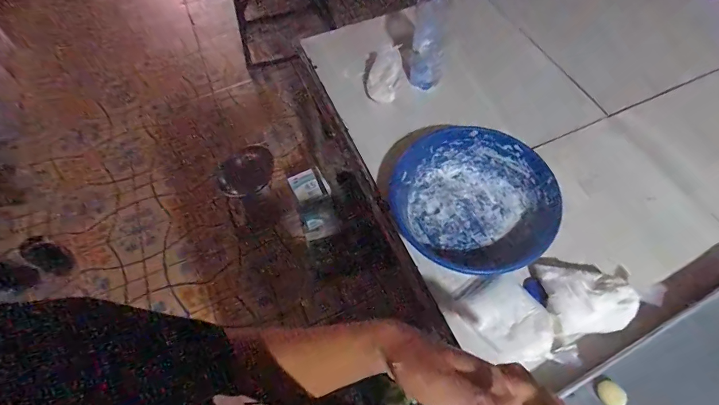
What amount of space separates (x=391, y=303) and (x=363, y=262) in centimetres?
8.2

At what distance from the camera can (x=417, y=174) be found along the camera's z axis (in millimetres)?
678

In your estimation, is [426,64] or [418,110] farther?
[418,110]

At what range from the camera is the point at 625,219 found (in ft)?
2.19

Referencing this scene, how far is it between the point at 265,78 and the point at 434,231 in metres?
0.36

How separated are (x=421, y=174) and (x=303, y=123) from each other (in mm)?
249

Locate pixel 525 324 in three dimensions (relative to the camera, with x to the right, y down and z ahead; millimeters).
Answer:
(233, 170, 530)

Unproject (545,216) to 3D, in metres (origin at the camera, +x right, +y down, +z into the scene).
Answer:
(0.296, 0.023, 0.597)

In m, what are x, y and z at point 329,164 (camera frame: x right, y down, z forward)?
(-0.046, -0.060, 0.596)

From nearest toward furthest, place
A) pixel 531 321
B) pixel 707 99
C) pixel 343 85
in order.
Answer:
pixel 531 321 < pixel 707 99 < pixel 343 85

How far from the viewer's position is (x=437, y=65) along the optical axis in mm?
766

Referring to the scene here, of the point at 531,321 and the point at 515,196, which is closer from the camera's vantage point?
the point at 531,321

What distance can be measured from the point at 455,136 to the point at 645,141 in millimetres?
325

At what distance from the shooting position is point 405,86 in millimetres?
824

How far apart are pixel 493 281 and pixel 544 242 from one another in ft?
0.31

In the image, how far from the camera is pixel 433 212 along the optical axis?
2.179 ft

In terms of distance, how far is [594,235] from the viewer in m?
0.69

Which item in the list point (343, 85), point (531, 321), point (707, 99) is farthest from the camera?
point (343, 85)

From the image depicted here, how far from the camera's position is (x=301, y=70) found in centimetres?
46.4

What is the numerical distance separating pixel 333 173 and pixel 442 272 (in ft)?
0.77

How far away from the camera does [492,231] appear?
2.108 feet

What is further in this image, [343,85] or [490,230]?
[343,85]

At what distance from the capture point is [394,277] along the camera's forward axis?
2.096 ft
